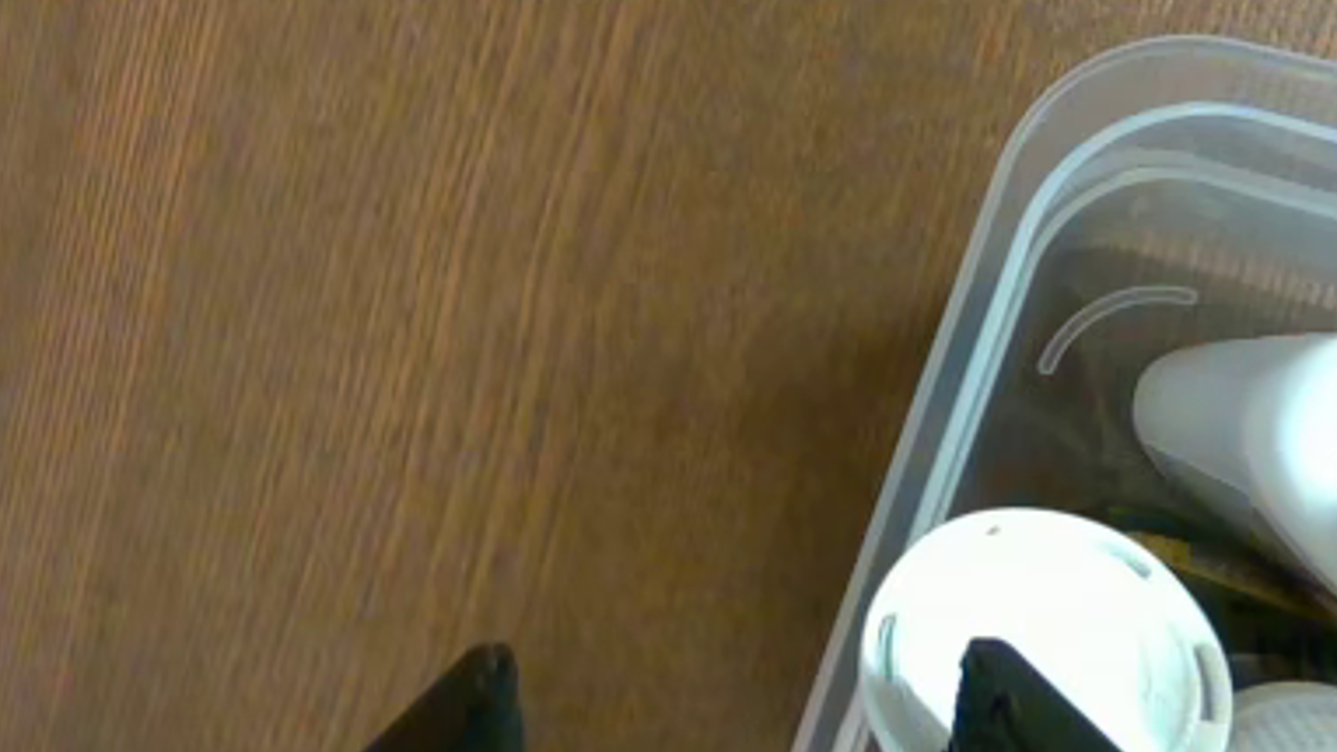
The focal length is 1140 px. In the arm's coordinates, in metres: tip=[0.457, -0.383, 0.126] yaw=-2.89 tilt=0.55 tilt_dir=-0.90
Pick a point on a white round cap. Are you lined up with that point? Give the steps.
White round cap: at (1020, 575)
Spot straight below the gripper: (814, 610)
Offset right in the image ≈ 0.023 m
Offset up in the image ≈ 0.008 m
Image right, in the arm's axes = (cos(yaw), sin(yaw)) = (cos(-2.89), sin(-2.89)) = (-0.969, -0.249)
Image up, in the arm's axes = (-sin(yaw), cos(yaw)) = (0.249, -0.969)
Move = offset right × image right + offset up × image up = 0.023 × (-0.969, -0.249) + 0.008 × (0.249, -0.969) = (-0.020, -0.013) m
Target = tip + move = (0.457, -0.383) + (-0.020, -0.013) = (0.437, -0.396) m
Distance to move = √((-0.020)² + (-0.013)²) = 0.024 m
Lined up (within 0.02 m)? 0.024 ≥ 0.02, so no
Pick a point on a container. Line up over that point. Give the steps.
Container: at (1286, 239)
Spot straight below the gripper: (814, 610)
Offset right in the image ≈ 0.069 m
Offset up in the image ≈ 0.051 m
Image right, in the arm's axes = (cos(yaw), sin(yaw)) = (cos(-2.89), sin(-2.89)) = (-0.969, -0.249)
Image up, in the arm's axes = (-sin(yaw), cos(yaw)) = (0.249, -0.969)
Move = offset right × image right + offset up × image up = 0.069 × (-0.969, -0.249) + 0.051 × (0.249, -0.969) = (-0.054, -0.067) m
Target = tip + move = (0.457, -0.383) + (-0.054, -0.067) = (0.403, -0.450) m
Distance to move = √((-0.054)² + (-0.067)²) = 0.086 m
Already lined up (within 0.02 m)? 0.086 ≥ 0.02, so no
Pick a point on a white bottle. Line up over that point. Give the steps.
White bottle: at (1300, 424)
Spot straight below the gripper: (814, 610)
Offset right in the image ≈ 0.050 m
Offset up in the image ≈ 0.023 m
Image right, in the arm's axes = (cos(yaw), sin(yaw)) = (cos(-2.89), sin(-2.89)) = (-0.969, -0.249)
Image up, in the arm's axes = (-sin(yaw), cos(yaw)) = (0.249, -0.969)
Move = offset right × image right + offset up × image up = 0.050 × (-0.969, -0.249) + 0.023 × (0.249, -0.969) = (-0.043, -0.035) m
Target = tip + move = (0.457, -0.383) + (-0.043, -0.035) = (0.414, -0.418) m
Distance to move = √((-0.043)² + (-0.035)²) = 0.055 m
Already lined up (within 0.02 m)? 0.055 ≥ 0.02, so no
